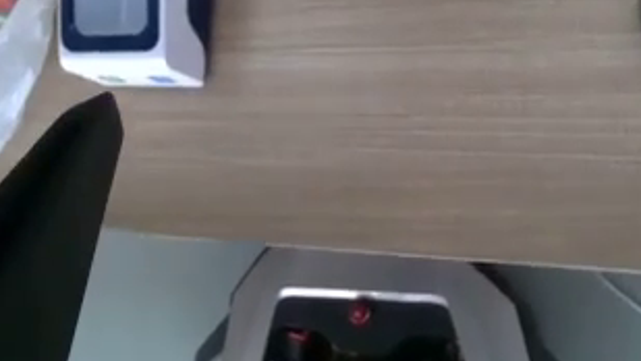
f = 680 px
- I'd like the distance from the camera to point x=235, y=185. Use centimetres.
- 47.7 cm.
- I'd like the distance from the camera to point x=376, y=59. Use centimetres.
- 44.0 cm.
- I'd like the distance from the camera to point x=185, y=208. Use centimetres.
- 49.3 cm.
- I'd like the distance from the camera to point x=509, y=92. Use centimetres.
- 40.7 cm.
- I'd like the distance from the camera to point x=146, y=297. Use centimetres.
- 136.9 cm.
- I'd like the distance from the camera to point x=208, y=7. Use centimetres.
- 48.4 cm.
